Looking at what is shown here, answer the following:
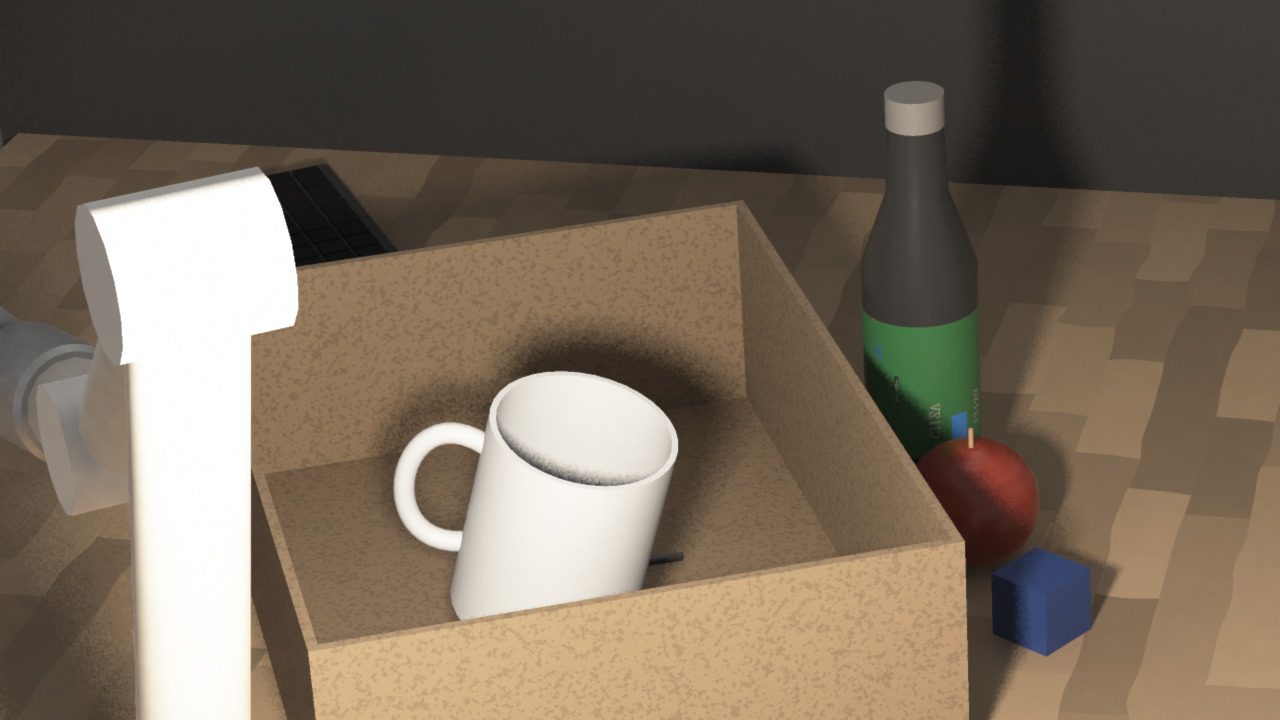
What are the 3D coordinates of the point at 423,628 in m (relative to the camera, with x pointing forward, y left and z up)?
(1.693, 0.095, -0.118)

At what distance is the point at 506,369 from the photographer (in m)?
2.090

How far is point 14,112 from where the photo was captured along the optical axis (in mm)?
2538

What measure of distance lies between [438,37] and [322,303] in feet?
1.386

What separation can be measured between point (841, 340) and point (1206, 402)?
219mm

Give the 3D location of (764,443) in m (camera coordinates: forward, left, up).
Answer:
(2.081, -0.067, -0.045)

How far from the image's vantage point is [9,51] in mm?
2518

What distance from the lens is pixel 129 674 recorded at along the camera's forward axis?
1907 millimetres

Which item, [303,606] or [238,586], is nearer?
[238,586]

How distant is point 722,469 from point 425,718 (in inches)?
15.31

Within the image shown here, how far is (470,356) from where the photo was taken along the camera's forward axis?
2082 millimetres

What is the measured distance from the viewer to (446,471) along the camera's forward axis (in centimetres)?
207.4

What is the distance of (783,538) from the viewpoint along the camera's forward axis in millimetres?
1986

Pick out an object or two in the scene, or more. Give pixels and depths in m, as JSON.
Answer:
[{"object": "bottle", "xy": [920, 285], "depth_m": 1.933}]

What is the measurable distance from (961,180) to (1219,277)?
0.208 metres

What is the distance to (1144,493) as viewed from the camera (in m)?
2.012

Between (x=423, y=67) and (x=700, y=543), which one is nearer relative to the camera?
(x=700, y=543)
